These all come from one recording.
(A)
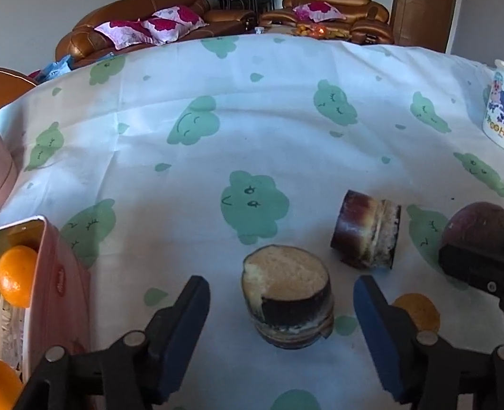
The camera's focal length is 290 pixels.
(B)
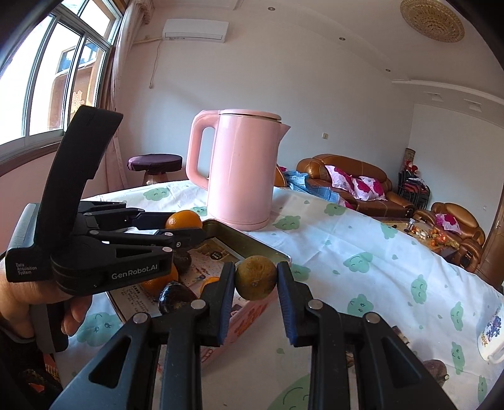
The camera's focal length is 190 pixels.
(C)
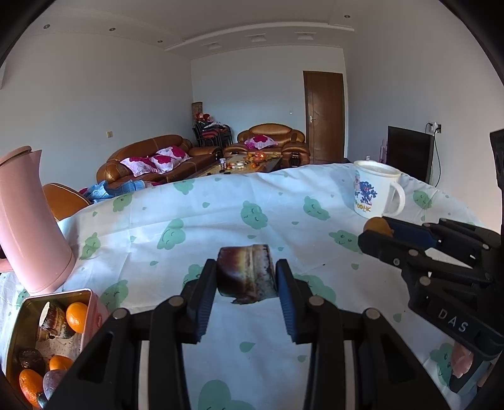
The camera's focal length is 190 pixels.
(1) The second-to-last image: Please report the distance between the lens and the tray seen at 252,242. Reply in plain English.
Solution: 27.3 cm.
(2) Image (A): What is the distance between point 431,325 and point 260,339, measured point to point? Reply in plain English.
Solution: Roughly 8.2 cm.
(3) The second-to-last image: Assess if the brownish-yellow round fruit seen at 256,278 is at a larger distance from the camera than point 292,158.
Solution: no
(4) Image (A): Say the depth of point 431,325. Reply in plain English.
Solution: 10.7 cm from the camera.
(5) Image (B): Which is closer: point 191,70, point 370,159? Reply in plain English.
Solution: Point 191,70 is closer to the camera.
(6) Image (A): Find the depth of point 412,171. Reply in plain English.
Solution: Close to 21.0 cm.
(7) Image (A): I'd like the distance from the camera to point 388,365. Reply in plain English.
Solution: 6.7 cm, roughly.
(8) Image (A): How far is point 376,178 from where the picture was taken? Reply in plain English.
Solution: Looks like 20.5 cm.
